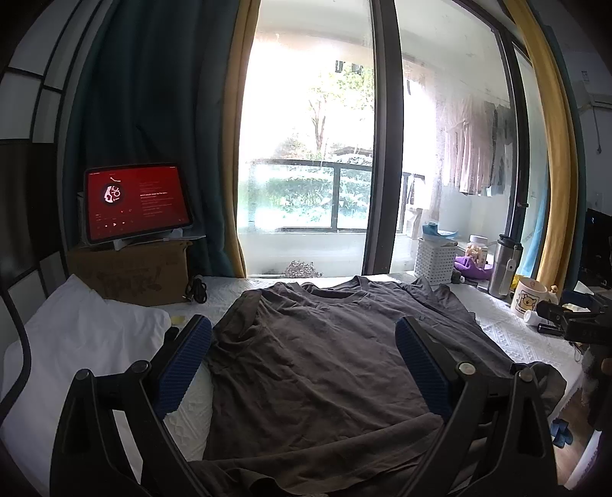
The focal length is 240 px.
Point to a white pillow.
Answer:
(77, 344)

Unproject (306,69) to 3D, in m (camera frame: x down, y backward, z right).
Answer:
(-0.535, -0.530, 0.008)

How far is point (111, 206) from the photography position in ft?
1.107

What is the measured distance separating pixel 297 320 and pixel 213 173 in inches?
13.11

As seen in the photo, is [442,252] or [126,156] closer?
[126,156]

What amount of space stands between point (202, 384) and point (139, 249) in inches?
10.59

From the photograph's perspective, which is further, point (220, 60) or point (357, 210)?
point (357, 210)

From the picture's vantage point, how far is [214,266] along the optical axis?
0.553 meters

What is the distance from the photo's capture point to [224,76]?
1.145 ft

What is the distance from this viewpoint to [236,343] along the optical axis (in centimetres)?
31.6

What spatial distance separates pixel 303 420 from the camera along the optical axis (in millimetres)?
220

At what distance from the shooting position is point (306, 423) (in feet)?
0.709

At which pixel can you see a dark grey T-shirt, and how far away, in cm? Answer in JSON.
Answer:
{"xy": [325, 363], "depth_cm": 31.3}

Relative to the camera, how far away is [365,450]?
17.0 cm

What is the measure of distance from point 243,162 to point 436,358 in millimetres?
650

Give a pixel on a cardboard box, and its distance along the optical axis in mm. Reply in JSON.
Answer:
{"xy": [134, 272], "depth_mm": 361}

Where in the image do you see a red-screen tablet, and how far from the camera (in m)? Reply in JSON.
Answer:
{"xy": [134, 203], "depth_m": 0.378}

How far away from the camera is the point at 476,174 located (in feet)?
4.000

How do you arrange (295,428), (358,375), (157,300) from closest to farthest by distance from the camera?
(295,428) → (358,375) → (157,300)

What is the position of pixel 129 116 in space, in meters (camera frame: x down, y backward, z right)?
(-0.338, -0.381, -0.430)

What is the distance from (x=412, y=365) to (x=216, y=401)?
24.0 cm
